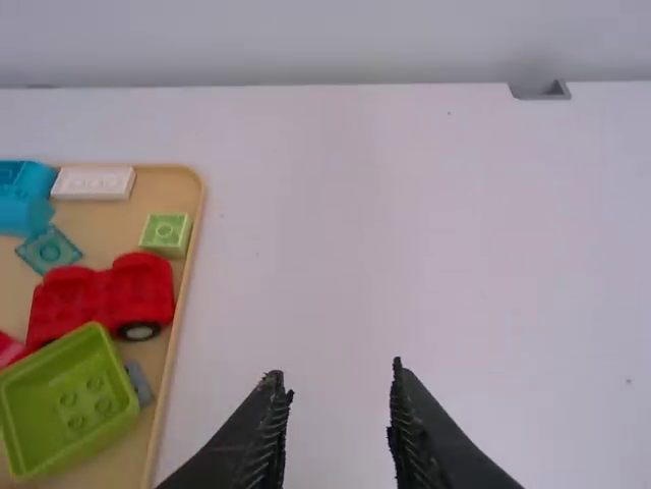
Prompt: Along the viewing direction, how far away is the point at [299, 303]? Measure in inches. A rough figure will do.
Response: Roughly 12 in.

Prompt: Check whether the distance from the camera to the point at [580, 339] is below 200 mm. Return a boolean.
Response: false

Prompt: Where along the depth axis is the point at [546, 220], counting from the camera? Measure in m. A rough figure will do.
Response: 0.35 m or so.

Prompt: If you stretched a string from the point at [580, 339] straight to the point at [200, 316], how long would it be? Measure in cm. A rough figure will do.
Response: They're about 28 cm apart.

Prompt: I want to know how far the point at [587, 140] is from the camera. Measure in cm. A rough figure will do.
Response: Close to 40 cm.

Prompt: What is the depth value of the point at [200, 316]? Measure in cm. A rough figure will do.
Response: 30 cm or so.

